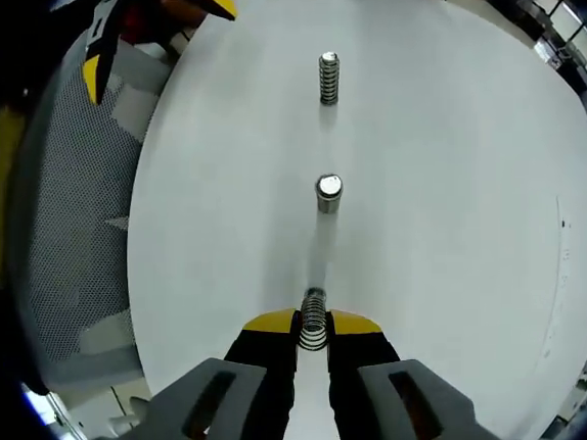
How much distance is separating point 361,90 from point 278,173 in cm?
11.6

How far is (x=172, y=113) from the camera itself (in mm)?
204

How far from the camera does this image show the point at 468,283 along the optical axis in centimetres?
14.2

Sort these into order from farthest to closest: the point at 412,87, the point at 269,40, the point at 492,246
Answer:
the point at 269,40 > the point at 412,87 > the point at 492,246

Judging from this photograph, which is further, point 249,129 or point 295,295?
point 249,129

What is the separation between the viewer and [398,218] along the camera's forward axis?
15.9 cm

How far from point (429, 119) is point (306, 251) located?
0.562 ft

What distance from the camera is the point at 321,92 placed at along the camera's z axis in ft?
0.54

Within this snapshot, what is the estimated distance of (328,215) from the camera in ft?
0.55

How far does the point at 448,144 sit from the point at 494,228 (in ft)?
0.31

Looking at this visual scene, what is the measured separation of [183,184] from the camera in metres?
0.19

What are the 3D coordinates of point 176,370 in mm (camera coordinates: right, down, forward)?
(-131, 163, 168)

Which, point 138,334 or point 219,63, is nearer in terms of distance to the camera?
point 138,334

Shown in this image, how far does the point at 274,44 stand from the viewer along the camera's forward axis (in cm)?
19.9

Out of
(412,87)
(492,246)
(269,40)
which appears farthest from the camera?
(269,40)

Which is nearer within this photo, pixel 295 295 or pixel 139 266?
pixel 295 295

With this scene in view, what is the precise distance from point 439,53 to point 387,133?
0.580ft

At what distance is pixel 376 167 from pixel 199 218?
0.16 m

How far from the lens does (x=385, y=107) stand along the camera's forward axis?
0.17m

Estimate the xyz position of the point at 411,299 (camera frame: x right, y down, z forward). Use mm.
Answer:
(95, 66, 150)

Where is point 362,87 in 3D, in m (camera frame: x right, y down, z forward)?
(0.066, -0.131, 0.176)

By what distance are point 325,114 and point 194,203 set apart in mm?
143

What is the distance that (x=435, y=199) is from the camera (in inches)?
6.13
